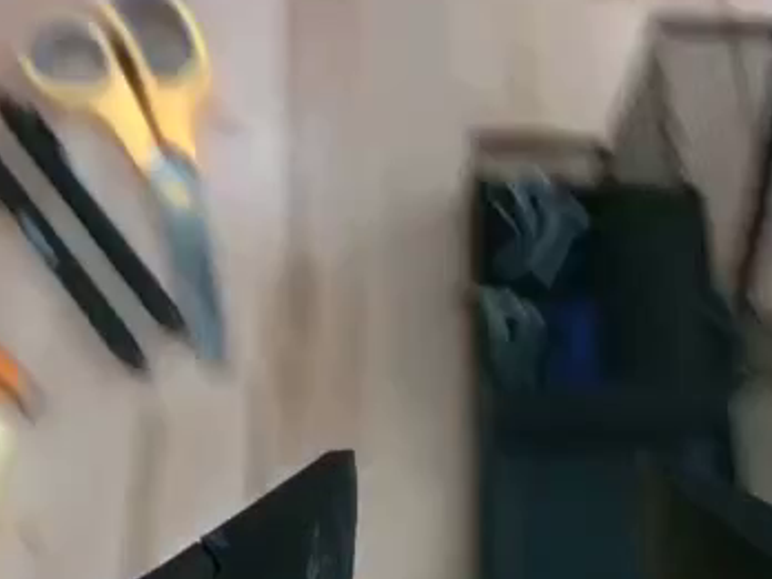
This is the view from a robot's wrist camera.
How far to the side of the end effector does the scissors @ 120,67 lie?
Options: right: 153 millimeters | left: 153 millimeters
left: 153 millimeters
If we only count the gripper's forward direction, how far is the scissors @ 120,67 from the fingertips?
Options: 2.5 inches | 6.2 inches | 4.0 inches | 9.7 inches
9.7 inches
